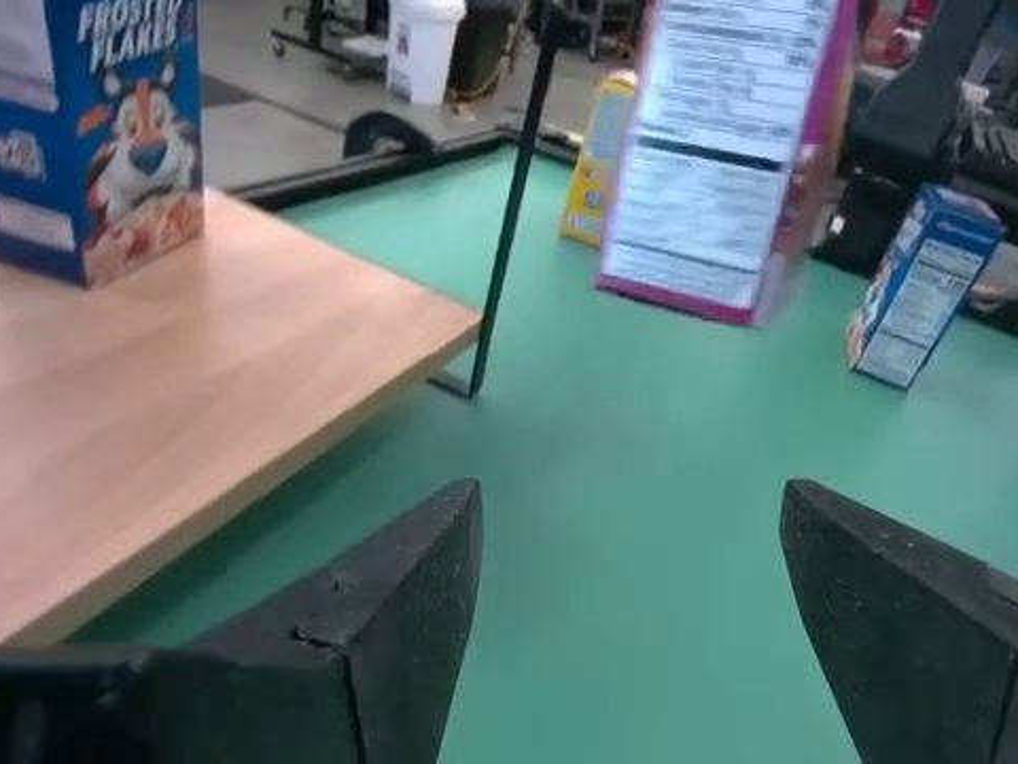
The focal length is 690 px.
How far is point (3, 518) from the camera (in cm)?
17.4
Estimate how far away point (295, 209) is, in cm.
46.6
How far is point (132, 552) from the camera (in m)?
0.176
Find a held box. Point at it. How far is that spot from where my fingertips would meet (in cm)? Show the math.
Where the fingertips would meet: at (635, 509), depth ≈ 11.0 cm
Held box: at (724, 147), depth ≈ 15.3 cm
Forward = object depth - fingertip depth = 15.3 - 11.0 = 4.3 cm
Right of the fingertips ≈ 2.4 cm
Down from the fingertips ≈ -7.3 cm
Straight-line distance = √(forward² + right² + down²) = √(4.3² + 2.4² + (-7.3)²) = 8.8 cm
